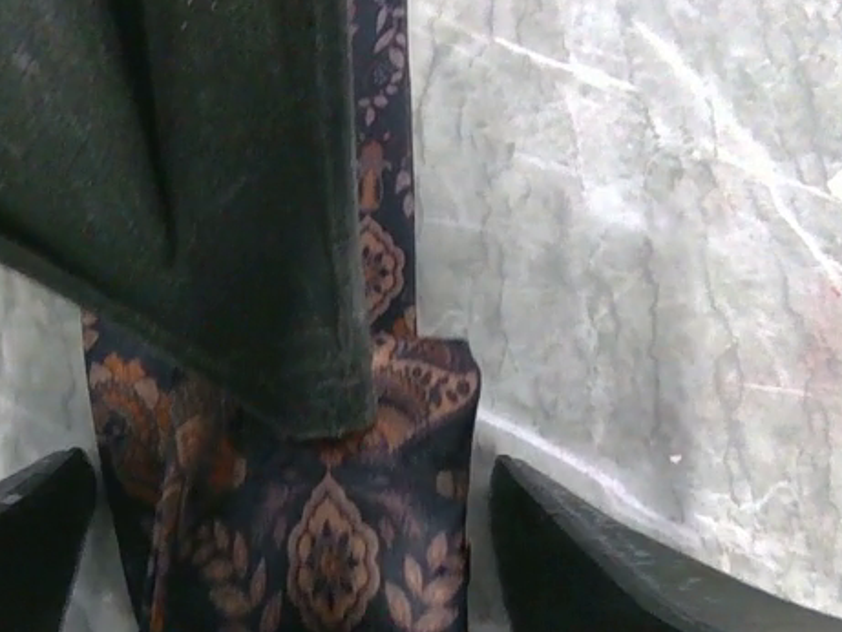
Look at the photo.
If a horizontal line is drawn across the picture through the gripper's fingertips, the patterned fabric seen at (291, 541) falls below it.
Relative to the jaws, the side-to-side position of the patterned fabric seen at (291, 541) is 0.1 inches to the right.
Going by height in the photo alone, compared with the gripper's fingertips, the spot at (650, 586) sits lower.
